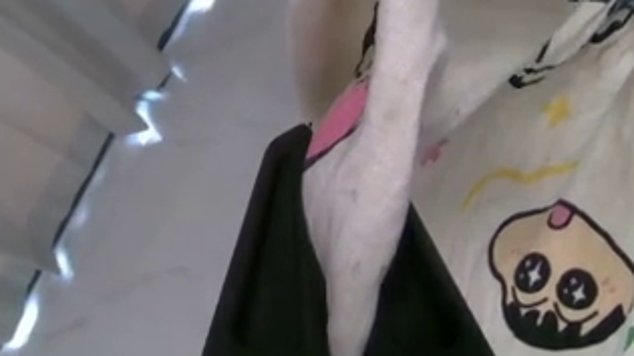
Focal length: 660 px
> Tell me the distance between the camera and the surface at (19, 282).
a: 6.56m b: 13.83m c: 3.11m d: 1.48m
d
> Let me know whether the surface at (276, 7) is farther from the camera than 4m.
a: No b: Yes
a
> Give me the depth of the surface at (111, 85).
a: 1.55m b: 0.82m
a
